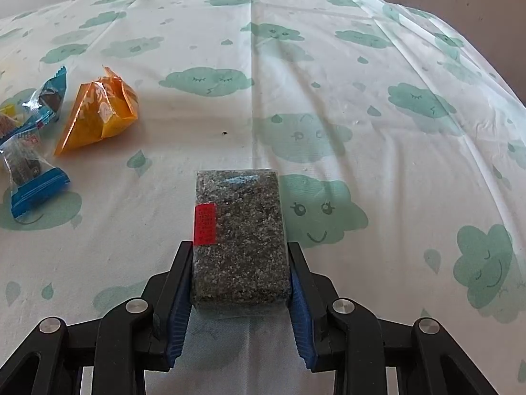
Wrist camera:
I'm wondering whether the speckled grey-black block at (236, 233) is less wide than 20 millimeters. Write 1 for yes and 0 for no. 0
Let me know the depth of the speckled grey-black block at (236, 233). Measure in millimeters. approximately 108 millimeters
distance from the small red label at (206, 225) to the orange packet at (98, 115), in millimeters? approximately 107 millimeters
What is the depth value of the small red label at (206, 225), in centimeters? approximately 11.1 centimeters
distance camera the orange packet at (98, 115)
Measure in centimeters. approximately 16.5 centimeters
